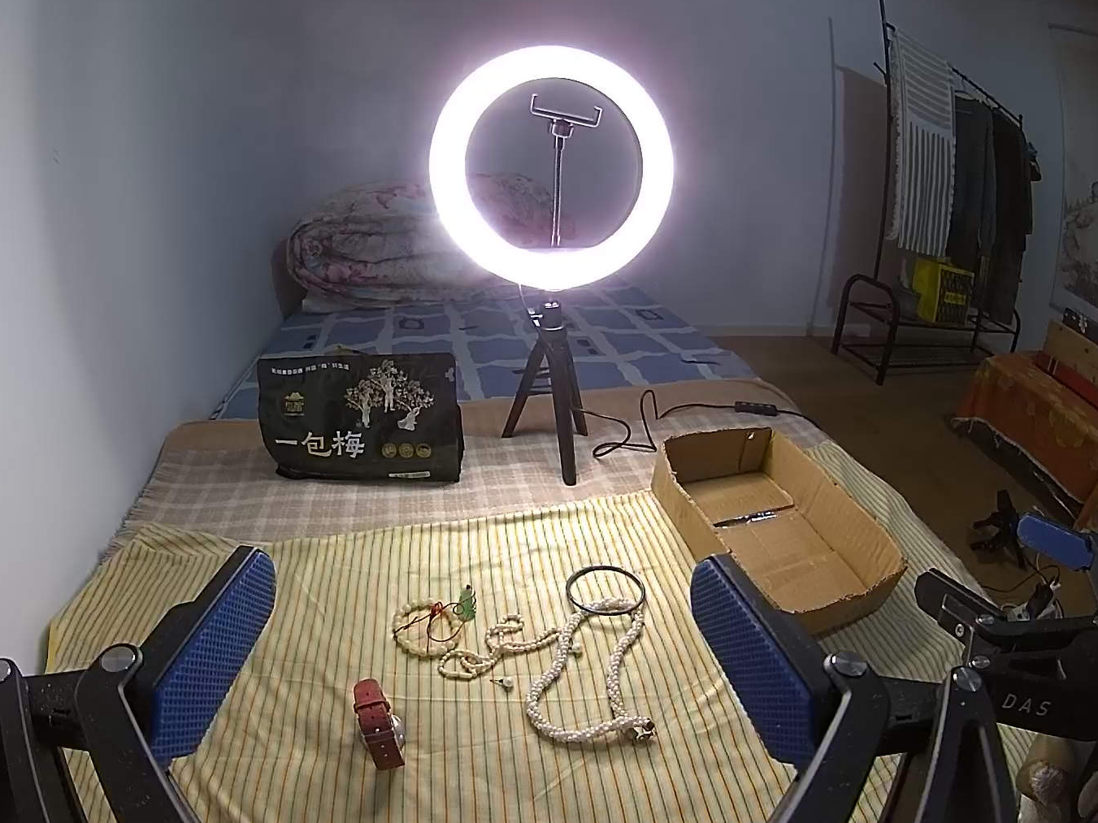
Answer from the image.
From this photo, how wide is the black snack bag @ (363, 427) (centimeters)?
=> 14.3 cm
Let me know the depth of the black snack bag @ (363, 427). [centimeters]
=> 54.6 cm
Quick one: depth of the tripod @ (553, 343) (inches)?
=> 21.6 in
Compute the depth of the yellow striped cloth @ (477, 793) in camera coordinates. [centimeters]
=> 25.4 cm
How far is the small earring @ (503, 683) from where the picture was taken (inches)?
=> 13.0 in
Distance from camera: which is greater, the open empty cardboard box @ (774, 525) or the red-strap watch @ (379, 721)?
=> the open empty cardboard box
